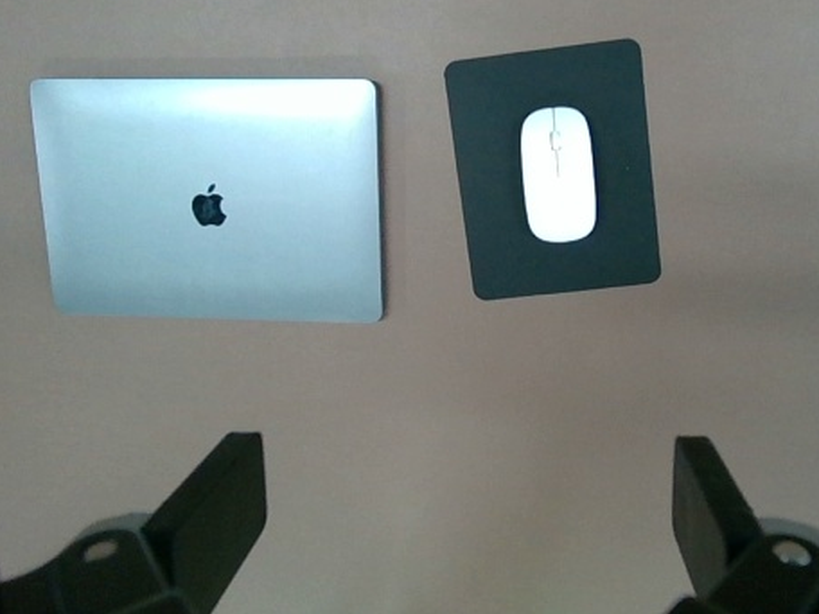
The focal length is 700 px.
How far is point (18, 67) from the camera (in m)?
0.60
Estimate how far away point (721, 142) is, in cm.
58.4
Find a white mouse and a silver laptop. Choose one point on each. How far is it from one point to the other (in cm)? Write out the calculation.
White mouse: at (555, 133), depth: about 57.1 cm
Silver laptop: at (202, 196), depth: about 60.6 cm
Difference in the image plane: about 31.1 cm
Depth difference = 60.6 - 57.1 = 3.5 cm
Straight-line distance = sqrt(difference in the image plane^2 + depth difference^2) = sqrt(31.1^2 + 3.5^2) = 31.3 cm
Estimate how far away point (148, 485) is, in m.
0.66
